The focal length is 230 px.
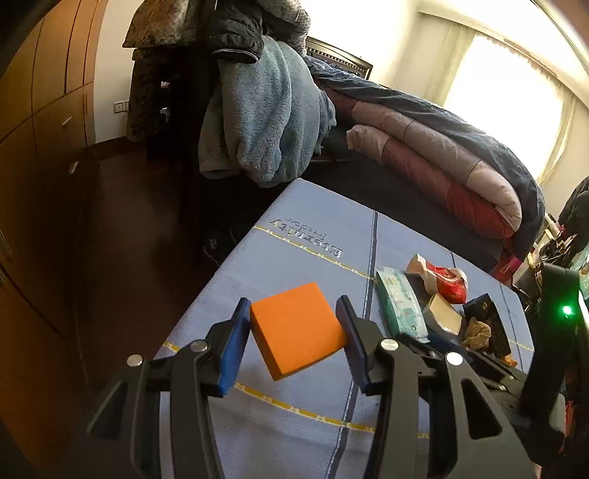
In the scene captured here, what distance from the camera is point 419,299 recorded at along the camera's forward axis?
236 mm

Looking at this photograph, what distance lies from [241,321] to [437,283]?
22.6cm

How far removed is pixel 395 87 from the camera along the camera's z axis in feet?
8.145

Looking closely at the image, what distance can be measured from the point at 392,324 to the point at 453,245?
1.358ft

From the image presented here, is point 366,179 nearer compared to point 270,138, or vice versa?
point 270,138

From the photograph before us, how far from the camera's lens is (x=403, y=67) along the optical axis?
224.1 cm

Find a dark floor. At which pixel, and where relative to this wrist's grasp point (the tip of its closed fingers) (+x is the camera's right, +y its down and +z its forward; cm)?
[122, 228], offset (-79.5, -10.7, 68.6)

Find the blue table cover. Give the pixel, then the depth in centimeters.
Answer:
[302,258], 24.0 centimeters

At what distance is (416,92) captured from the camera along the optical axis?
2.284m

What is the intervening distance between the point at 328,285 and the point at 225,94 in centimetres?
37.5

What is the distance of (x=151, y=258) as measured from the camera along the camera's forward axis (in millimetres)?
770

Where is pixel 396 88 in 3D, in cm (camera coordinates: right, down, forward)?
(147.3, -228.1, 247.9)

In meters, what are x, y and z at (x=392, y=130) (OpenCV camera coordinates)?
(0.273, -0.319, 0.536)

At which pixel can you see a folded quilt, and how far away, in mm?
(441, 147), 441 mm

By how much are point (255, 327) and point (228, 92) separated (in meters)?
0.408

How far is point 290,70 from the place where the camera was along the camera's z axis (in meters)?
0.404

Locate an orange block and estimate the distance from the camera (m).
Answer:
(296, 333), 0.094 m

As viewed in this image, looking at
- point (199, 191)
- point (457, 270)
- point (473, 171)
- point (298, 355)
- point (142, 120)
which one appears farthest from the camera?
point (142, 120)

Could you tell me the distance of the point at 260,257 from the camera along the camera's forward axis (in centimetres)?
22.5

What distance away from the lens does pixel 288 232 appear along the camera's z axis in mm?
263

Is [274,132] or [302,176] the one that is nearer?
[274,132]
